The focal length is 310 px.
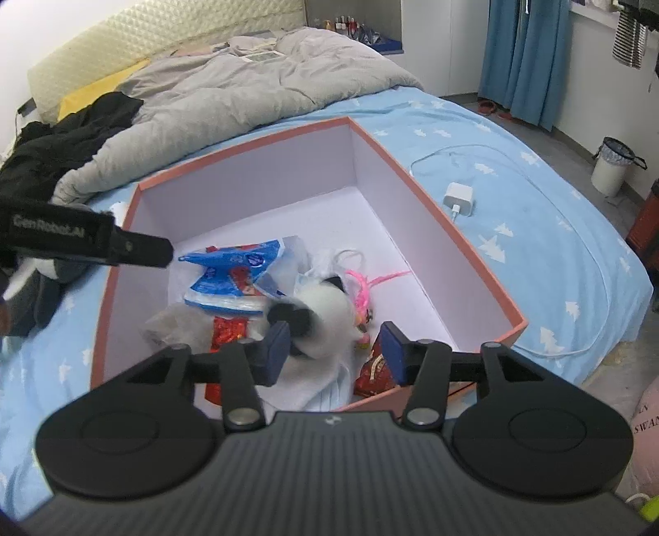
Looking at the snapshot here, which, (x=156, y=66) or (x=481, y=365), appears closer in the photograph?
(x=481, y=365)

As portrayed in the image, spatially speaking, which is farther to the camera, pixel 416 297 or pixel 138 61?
pixel 138 61

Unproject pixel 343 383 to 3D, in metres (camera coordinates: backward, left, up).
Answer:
(-0.241, -0.007, -0.107)

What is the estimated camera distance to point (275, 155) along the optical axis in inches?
15.18

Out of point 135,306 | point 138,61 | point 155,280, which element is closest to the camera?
point 135,306

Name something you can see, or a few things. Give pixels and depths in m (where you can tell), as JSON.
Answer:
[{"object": "panda plush", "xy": [325, 313], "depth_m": 0.218}, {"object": "grey duvet", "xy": [247, 90], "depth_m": 0.595}, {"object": "bin", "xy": [613, 165]}]

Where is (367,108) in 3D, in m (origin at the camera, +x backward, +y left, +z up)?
(-0.637, -0.074, 0.333)

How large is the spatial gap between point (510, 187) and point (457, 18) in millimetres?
1711

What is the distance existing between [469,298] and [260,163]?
0.306 meters

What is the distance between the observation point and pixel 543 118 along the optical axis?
1539 millimetres

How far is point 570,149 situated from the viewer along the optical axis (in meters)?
1.486

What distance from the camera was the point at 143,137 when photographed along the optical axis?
520 millimetres

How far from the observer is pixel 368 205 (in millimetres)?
418

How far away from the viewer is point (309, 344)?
0.216 m

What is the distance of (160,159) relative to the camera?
0.546 meters

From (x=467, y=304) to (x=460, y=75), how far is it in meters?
2.088

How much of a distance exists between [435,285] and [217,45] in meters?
1.458

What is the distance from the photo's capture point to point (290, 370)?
25.2cm
